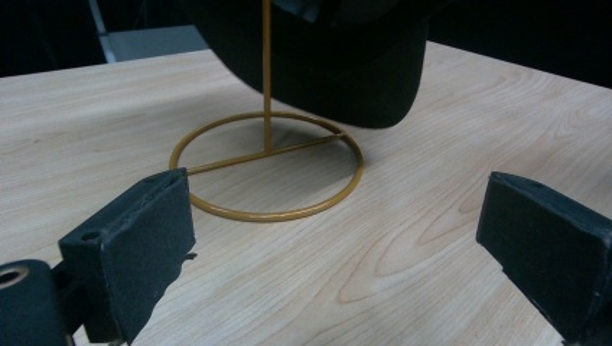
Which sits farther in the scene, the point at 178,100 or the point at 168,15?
the point at 168,15

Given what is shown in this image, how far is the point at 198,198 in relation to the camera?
0.22m

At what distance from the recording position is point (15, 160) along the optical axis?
251 mm

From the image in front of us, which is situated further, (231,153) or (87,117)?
(87,117)

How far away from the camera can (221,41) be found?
0.789 ft

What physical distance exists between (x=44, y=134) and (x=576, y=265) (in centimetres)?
37.5

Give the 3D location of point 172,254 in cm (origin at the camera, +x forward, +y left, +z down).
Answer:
(8.1, 3.4, 2.1)

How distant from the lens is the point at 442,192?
23.9 cm

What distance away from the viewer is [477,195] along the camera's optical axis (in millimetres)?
238

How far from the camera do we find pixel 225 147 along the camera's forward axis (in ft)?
0.92

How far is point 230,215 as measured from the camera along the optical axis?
0.21 metres

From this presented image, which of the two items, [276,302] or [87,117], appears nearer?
[276,302]

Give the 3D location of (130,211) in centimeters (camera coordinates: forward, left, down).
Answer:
(6.8, 3.8, 0.8)

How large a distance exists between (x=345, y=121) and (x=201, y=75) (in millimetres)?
264

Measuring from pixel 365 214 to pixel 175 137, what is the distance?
0.19 meters

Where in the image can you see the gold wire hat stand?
[267,163]

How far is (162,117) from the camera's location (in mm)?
323

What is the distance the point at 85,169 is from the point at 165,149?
0.199 feet
